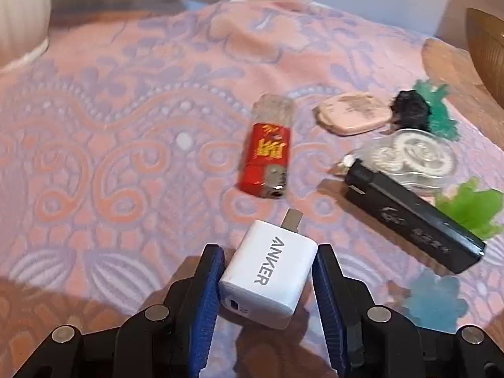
Prompt: To drag the pink oval case @ (353, 112) away from the centre of the photo, which way should it be pulled, left or right?
A. left
B. right
Response: B

Prompt: If depth keying removed only the more distant of the white Anker charger and the red lighter, would the red lighter stay in the picture?
A. no
B. yes
Response: A

Prompt: If the only one of the red lighter and the white Anker charger left unmoved is the one nearest the lens, is the white Anker charger left unmoved?
A. yes
B. no
Response: A

